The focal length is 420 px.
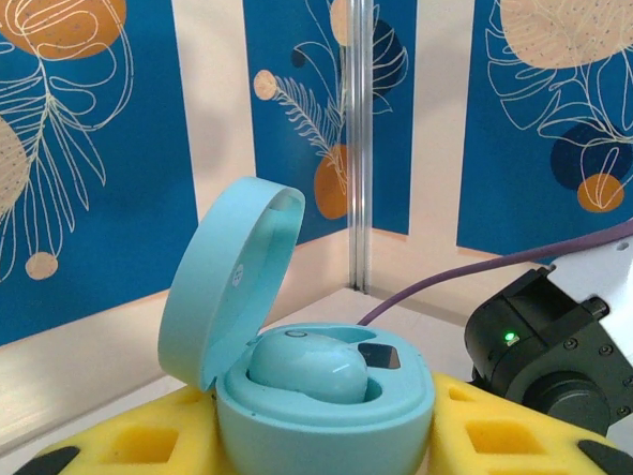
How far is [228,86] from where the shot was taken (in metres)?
0.688

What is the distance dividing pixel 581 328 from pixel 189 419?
189 mm

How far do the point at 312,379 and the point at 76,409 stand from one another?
2.196ft

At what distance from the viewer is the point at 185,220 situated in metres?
0.675

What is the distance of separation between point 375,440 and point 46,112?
0.593 meters

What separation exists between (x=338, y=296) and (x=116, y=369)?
460 millimetres

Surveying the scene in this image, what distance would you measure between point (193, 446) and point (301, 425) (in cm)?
1.8

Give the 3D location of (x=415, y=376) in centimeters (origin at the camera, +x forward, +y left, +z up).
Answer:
(7.8, -1.9, -2.6)

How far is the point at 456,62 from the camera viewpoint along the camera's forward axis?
2.471ft

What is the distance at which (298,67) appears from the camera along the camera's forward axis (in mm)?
786

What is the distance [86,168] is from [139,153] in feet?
0.247

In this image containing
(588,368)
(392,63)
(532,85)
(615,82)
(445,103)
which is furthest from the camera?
(392,63)

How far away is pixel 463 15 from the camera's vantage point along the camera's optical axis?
2.381 feet

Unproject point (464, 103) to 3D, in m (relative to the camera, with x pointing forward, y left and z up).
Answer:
(0.760, -0.268, 0.243)

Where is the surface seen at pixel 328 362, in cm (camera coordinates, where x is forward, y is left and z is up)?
(7.6, -0.2, -2.3)

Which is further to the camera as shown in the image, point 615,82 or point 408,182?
point 408,182

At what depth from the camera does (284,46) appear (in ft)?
2.474

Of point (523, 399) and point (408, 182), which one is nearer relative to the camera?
point (523, 399)

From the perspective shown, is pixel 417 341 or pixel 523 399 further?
pixel 417 341

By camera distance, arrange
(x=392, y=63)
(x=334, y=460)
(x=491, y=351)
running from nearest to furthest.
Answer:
(x=334, y=460) → (x=491, y=351) → (x=392, y=63)

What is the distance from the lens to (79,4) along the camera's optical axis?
520mm

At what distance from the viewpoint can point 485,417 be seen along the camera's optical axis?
7.2 centimetres

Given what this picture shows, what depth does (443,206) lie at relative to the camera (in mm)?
835
